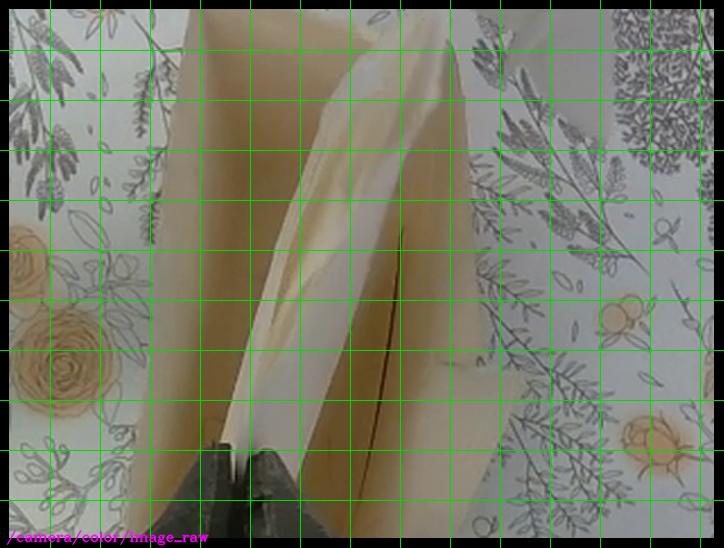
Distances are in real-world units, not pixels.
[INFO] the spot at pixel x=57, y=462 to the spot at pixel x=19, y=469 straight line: 1.4cm.
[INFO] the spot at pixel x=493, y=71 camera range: 33.5cm.
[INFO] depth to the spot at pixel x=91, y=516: 30.0cm.
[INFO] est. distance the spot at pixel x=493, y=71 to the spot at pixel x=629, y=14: 5.3cm.
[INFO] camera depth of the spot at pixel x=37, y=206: 31.7cm.
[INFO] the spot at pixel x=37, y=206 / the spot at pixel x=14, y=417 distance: 7.7cm.
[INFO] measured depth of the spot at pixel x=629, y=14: 34.2cm.
